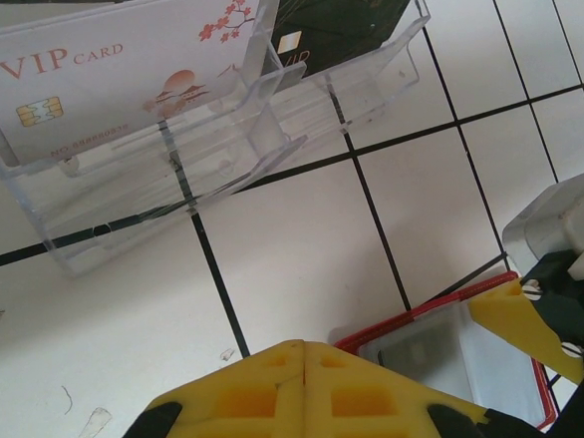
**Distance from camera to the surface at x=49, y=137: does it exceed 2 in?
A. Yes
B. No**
A

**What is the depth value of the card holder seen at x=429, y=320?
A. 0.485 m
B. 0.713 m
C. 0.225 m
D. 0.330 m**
C

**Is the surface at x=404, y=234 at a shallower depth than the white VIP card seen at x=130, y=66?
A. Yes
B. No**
B

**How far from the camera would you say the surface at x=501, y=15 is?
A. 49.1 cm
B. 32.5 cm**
B

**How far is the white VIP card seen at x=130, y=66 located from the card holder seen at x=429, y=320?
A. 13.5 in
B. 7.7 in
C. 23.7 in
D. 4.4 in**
B

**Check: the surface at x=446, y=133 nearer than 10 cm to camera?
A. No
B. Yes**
A

